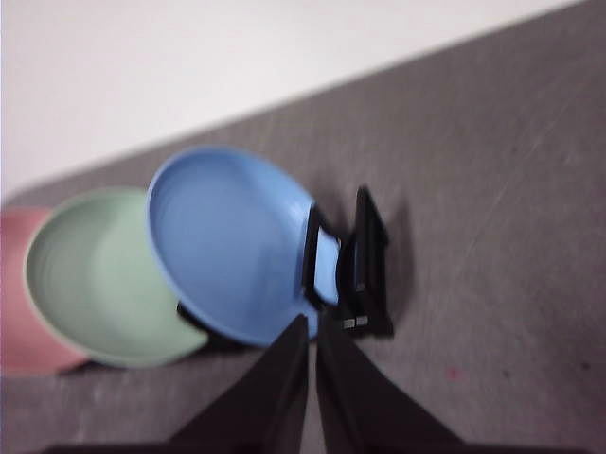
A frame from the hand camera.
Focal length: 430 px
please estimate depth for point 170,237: The photo places point 170,237 at a depth of 34.6cm.
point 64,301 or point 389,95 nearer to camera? Of point 64,301 and point 389,95, nearest the camera position is point 64,301.
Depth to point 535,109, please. The camera sees point 535,109 at a depth of 48.8cm.
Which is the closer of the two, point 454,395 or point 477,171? Of point 477,171 and point 454,395, the one nearer the lens is point 454,395.
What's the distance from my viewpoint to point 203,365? The photo places point 203,365 at a depth of 42.9cm.
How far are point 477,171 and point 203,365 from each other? The vector from point 477,171 to point 203,365 has a length of 35.0cm.
